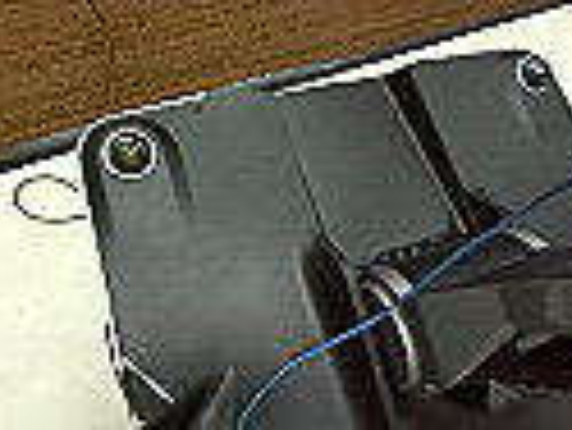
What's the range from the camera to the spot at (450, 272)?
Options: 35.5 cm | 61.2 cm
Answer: 35.5 cm
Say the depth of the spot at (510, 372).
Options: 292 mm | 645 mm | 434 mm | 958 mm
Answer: 292 mm
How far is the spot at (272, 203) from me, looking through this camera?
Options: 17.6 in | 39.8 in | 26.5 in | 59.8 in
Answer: 17.6 in
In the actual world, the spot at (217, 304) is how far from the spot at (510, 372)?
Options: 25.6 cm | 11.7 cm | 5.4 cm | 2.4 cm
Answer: 25.6 cm
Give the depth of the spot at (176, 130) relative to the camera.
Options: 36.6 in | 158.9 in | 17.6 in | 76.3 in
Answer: 17.6 in
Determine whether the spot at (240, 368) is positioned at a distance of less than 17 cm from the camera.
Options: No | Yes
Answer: No
